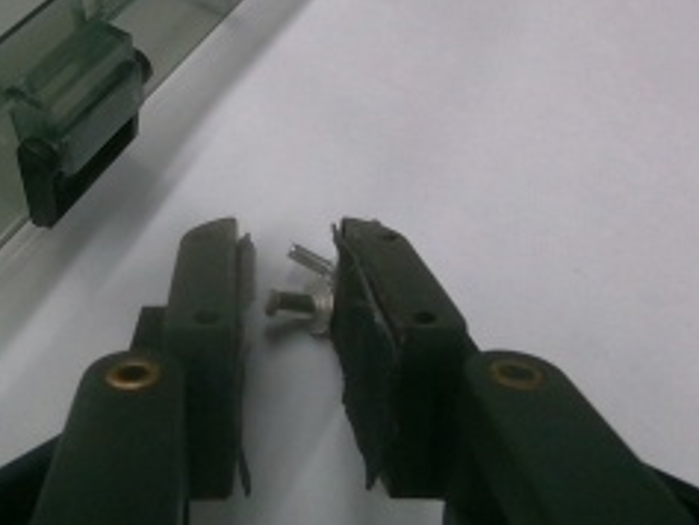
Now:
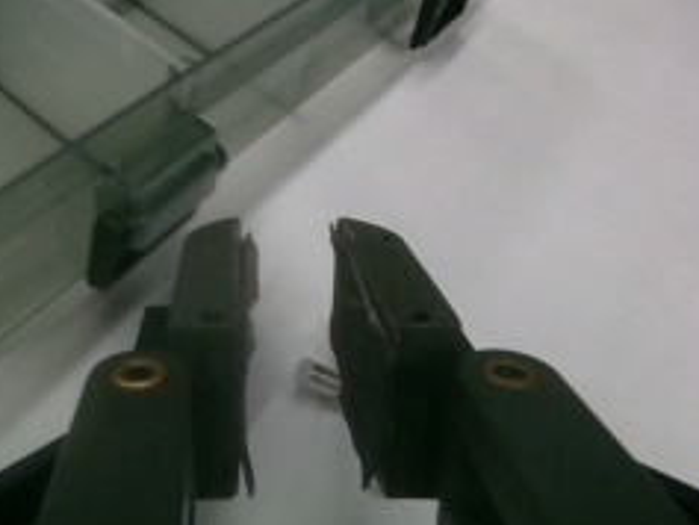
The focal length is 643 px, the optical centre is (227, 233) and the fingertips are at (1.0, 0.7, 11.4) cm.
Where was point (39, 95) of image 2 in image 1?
out of view
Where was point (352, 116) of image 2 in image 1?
[292, 11]
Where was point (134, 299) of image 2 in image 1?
[87, 236]
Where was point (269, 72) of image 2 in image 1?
out of view
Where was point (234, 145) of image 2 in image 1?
[168, 58]
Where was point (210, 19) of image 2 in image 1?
out of view
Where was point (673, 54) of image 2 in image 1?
out of view
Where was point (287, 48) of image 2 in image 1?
out of view
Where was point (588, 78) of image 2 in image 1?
out of view
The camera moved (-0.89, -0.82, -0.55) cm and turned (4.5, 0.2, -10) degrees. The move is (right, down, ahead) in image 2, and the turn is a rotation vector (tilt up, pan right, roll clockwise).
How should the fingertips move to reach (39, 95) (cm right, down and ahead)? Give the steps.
In image 1: out of view, so can't triangulate
Depth by eye ≈ 14.0 cm
Right of the camera = (x - centre x) × depth / focal length = (39 - 227) × 14.0 / 643 = -4.1 cm
Down from the camera = (y - centre y) × depth / focal length = (95 - 233) × 14.0 / 643 = -3.0 cm
Offset = (right, down, depth) - fingertips = (-4.1, -3.0, 14.0) - (1.0, 0.7, 11.4) = (-5.1, -3.7, 2.6) cm
Between the fingers? no
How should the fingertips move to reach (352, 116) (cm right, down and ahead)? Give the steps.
In image 1: (292, 11)
Lens distortion: small
Corrected for the turn = (292, 11) rotated by (-4.5, -0.2, 10) degrees = (321, 80)
Disparity in y = 80 - 116 = -36 px
Pixels from centre = 80 - 233 = -153 px
Depth = (focal length × move down - pixels from centre × move ahead) / disparity = (643 × (-0.82) - (-153) × (-0.55)) / (-36) = (-527.26 - 84.15) / (-36) = -611.41 / (-36) = 17.0 cm
Right of the camera = (x - centre x) × depth / focal length = (352 - 227) × 17.0 / 643 = 3.3 cm
Down from the camera = (y - centre y) × depth / focal length = (116 - 233) × 17.0 / 643 = -3.1 cm
Offset = (right, down, depth) - fingertips = (3.3, -3.1, 17.0) - (1.0, 0.7, 11.4) = (2.3, -3.8, 5.6) cm
Between the fingers? no
